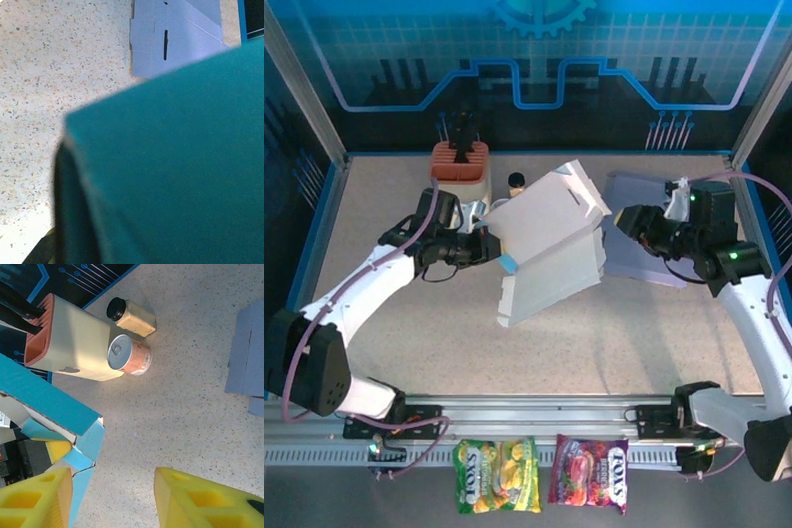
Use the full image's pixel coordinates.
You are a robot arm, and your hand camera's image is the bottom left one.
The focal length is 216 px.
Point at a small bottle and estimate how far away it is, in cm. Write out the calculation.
Position in the image: (134, 316)
Endpoints: (108, 305), (155, 330)
Span in pixels = sqrt((155 - 108)**2 + (330 - 305)**2) = 53 px
Physical span ~ 11.0 cm
Distance from the camera = focal length * physical span / span in pixels = 216 * 11.0 / 53 = 44.8 cm
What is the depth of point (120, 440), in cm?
49.4
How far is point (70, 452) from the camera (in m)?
0.330
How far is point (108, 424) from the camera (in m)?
0.537
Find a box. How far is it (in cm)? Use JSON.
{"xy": [15, 382], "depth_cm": 12.0}
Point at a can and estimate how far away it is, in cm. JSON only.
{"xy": [129, 355], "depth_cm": 42.1}
